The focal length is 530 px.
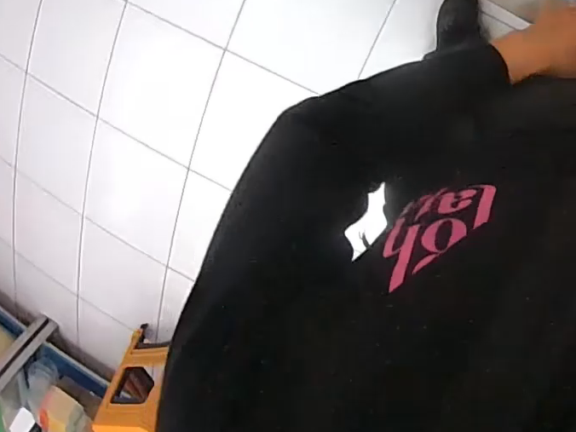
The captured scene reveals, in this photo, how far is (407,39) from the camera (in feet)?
4.439

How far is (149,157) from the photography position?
1.753 meters

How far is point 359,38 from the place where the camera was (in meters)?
1.401

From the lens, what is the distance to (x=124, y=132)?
5.782 ft

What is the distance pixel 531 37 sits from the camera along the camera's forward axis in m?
0.407
